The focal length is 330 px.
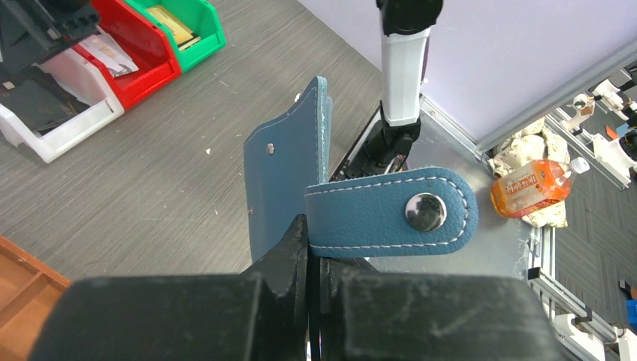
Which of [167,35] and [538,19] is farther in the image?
[538,19]

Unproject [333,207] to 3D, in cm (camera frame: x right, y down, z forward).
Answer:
(0.4, 0.7, 9.2)

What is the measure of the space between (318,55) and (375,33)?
170 millimetres

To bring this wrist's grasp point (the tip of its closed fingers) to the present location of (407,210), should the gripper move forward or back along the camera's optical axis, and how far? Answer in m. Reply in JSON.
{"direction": "back", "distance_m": 0.067}

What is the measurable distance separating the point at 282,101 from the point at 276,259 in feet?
1.93

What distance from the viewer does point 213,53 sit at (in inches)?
24.59

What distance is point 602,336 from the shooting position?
74.4cm

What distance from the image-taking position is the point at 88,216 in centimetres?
41.2

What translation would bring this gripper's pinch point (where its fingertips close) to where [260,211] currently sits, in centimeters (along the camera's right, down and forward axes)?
(-3.1, -0.1, 3.7)

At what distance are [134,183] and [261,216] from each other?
0.35m

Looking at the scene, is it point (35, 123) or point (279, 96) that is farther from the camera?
point (279, 96)

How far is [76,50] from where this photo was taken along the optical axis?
42.1 cm

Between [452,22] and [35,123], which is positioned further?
[452,22]

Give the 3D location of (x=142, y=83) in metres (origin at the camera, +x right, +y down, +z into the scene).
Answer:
(-0.264, -0.150, 0.484)

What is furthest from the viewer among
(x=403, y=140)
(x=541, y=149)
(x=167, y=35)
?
(x=541, y=149)

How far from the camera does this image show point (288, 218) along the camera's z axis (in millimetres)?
157

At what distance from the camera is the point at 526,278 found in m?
0.73

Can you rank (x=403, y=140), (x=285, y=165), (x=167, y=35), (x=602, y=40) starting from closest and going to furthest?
(x=285, y=165)
(x=167, y=35)
(x=403, y=140)
(x=602, y=40)

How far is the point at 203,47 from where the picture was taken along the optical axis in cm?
56.9

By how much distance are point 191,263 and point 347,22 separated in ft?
2.27

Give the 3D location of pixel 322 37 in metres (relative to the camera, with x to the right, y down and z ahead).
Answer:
(0.011, -0.363, 0.808)

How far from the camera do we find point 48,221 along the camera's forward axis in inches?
15.36

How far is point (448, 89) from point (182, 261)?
0.74 metres

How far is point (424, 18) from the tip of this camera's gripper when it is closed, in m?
0.32

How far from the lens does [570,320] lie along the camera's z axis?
0.71 meters

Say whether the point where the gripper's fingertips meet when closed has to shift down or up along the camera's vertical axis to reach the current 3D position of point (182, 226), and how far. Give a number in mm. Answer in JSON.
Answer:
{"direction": "down", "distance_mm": 44}

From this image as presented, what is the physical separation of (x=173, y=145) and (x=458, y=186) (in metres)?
0.50
